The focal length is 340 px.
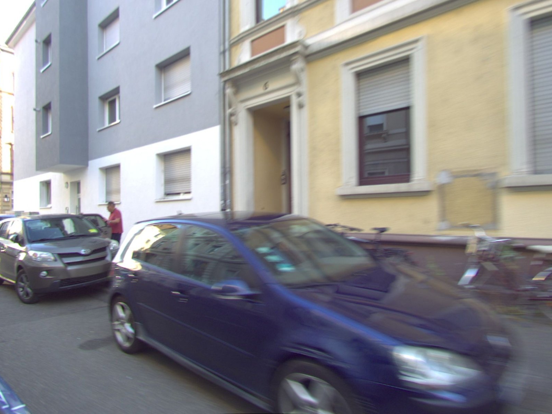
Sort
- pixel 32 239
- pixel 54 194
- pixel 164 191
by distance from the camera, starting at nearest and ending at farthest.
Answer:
pixel 32 239 < pixel 164 191 < pixel 54 194

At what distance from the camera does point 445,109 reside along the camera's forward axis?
17.0 feet

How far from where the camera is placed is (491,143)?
4.79 metres

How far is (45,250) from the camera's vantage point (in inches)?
228

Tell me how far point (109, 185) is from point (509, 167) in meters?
12.3

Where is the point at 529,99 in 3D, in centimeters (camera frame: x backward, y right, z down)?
(-459, 328, -136)

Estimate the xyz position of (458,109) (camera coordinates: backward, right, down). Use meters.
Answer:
(-5.04, 2.62, -1.37)

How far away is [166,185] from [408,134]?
754 centimetres

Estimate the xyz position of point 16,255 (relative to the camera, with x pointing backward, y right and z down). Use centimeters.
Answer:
(-605, -468, 86)

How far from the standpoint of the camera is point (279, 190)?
876 centimetres

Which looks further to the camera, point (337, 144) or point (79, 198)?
point (79, 198)

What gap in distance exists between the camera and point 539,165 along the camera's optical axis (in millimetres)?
4557

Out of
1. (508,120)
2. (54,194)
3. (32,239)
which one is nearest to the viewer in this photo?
(508,120)

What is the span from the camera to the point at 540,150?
15.2 feet

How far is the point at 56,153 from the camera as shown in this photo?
12.7 m

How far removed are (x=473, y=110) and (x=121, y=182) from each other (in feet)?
34.1

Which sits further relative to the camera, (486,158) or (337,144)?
(337,144)

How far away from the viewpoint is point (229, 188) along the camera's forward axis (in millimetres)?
7983

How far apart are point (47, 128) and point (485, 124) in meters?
15.4

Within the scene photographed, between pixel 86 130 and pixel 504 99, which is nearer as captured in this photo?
pixel 504 99

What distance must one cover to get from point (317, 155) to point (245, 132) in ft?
6.58

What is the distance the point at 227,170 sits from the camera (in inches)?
314

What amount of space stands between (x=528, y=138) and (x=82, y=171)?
14.3m
